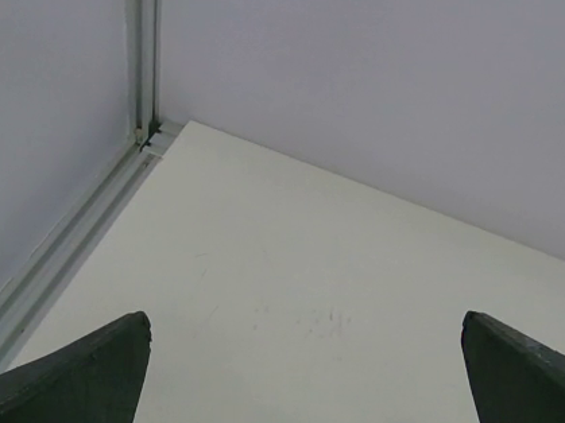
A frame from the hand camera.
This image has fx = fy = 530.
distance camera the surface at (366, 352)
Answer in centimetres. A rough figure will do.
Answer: The distance from the camera to the surface at (366, 352) is 55 cm.
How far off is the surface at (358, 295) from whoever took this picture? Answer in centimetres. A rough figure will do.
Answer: From the viewpoint of this photo, the surface at (358, 295) is 59 cm away.
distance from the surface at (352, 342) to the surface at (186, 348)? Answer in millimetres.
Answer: Measured point to point, the surface at (352, 342) and the surface at (186, 348) are 173 mm apart.
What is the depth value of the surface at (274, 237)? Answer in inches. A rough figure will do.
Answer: Along the camera's viewing axis, the surface at (274, 237) is 25 in out.
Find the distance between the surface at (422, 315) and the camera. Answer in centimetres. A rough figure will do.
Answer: The range from the camera to the surface at (422, 315) is 59 cm.
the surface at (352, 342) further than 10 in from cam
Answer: yes
